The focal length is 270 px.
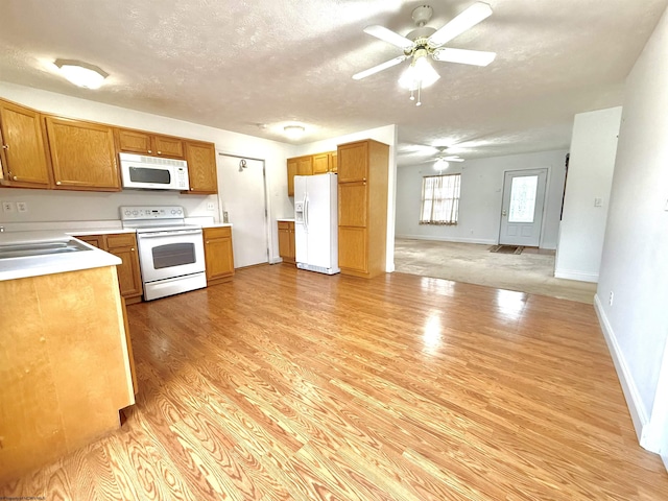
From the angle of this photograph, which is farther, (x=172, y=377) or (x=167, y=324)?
(x=167, y=324)

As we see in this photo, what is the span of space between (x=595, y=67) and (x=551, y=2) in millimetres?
1402

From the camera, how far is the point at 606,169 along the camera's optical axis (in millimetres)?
3785

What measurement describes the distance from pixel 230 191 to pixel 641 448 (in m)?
5.21

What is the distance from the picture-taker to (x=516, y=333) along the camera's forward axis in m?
2.47

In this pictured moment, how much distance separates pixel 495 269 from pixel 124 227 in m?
5.93

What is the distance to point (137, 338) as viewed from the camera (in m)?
2.42

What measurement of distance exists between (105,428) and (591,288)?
17.4ft

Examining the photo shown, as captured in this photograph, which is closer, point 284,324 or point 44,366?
point 44,366

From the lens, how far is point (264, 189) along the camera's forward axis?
17.3ft

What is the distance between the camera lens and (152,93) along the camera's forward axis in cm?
308

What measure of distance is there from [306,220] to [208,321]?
248 cm

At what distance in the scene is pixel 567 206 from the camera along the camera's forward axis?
414 cm

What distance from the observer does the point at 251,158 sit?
4977 millimetres

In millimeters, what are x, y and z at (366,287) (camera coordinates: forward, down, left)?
(3893, 542, -481)

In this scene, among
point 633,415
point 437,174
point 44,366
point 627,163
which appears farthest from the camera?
point 437,174

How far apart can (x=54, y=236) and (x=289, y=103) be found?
9.93 ft

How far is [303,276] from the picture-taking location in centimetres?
457

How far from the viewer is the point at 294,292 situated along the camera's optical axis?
3.67 metres

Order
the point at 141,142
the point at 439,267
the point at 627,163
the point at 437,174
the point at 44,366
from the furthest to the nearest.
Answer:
1. the point at 437,174
2. the point at 439,267
3. the point at 141,142
4. the point at 627,163
5. the point at 44,366

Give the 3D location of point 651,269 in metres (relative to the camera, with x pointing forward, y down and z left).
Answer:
(1.57, 0.11, -1.88)

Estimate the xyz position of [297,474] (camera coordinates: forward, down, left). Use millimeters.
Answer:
(1194, 1005, 162)

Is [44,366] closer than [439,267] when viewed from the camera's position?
Yes
